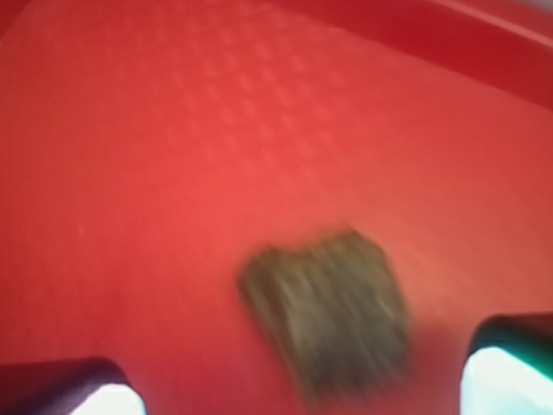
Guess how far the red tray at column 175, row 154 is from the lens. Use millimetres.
119
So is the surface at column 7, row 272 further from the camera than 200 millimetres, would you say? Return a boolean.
false
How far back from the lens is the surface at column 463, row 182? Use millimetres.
113
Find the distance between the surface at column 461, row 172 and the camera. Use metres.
0.113
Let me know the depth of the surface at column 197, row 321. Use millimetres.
110
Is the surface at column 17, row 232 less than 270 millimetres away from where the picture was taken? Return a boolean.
true
